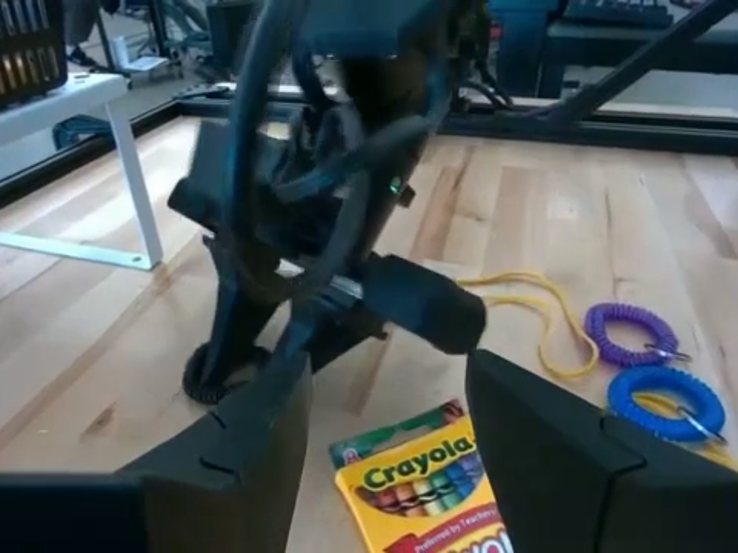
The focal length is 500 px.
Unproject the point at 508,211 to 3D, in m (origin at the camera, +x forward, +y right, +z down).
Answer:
(0.432, 0.118, -0.056)

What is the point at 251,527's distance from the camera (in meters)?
0.06

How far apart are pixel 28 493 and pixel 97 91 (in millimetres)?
308

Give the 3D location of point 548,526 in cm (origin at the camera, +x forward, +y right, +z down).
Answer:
(7.4, 2.6, 3.7)

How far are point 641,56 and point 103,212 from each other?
539mm

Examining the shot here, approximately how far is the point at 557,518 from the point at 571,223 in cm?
37.6

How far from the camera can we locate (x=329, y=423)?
0.25m

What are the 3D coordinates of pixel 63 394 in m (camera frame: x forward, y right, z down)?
(0.260, -0.166, 0.064)

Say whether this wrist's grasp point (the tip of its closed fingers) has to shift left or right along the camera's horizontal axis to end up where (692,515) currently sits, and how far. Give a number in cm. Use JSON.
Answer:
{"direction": "right", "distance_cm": 2.6}

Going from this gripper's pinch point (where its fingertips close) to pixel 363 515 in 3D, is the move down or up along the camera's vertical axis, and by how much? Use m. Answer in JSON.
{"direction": "down", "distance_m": 0.076}

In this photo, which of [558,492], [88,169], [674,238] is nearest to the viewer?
[558,492]

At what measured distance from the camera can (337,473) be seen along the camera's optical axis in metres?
0.22

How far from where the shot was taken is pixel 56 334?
0.989 ft

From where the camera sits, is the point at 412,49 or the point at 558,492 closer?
the point at 558,492

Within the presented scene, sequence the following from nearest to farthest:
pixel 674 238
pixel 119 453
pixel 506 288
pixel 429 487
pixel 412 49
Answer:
pixel 412 49 < pixel 429 487 < pixel 119 453 < pixel 506 288 < pixel 674 238

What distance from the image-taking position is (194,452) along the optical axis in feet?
0.20

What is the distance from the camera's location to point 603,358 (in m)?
0.28

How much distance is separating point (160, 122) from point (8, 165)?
0.21 m

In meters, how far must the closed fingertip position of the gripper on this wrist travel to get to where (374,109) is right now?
0.13

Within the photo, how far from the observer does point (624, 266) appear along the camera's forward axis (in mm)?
360

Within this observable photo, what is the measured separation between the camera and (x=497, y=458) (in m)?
0.09

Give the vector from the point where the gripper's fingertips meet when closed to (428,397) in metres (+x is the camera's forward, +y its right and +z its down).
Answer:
(0.151, 0.026, 0.043)

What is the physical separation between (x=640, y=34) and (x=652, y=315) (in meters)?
0.66

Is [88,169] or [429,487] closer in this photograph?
[429,487]

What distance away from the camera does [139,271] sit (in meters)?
0.36

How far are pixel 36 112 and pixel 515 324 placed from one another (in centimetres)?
29.0

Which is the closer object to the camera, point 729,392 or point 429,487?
point 429,487
